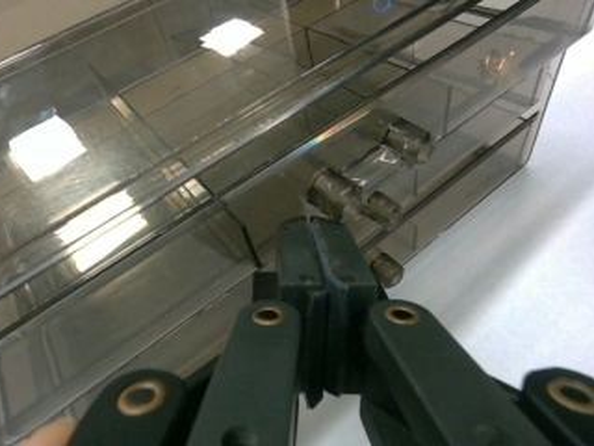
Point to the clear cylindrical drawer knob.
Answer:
(335, 194)

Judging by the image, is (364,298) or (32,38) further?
(32,38)

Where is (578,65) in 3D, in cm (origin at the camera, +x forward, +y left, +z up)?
(26.1, -17.6, 9.9)

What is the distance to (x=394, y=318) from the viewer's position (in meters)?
0.07

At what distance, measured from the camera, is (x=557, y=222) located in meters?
0.20

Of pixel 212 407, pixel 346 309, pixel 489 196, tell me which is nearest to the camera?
pixel 212 407

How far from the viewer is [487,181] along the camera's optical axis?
0.648 feet

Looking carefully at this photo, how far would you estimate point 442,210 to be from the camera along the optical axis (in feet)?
0.61

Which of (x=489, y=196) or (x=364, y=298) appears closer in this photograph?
(x=364, y=298)

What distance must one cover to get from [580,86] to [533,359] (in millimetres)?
179

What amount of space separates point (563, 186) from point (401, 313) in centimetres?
18.1

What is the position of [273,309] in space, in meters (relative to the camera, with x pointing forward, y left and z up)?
(0.073, 0.004, -0.016)

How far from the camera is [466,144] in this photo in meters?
0.17

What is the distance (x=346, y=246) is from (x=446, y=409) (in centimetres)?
4.3

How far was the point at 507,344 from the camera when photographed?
0.545 ft

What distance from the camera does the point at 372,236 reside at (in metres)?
0.15

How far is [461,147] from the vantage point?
164 mm

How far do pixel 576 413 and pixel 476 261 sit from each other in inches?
5.71
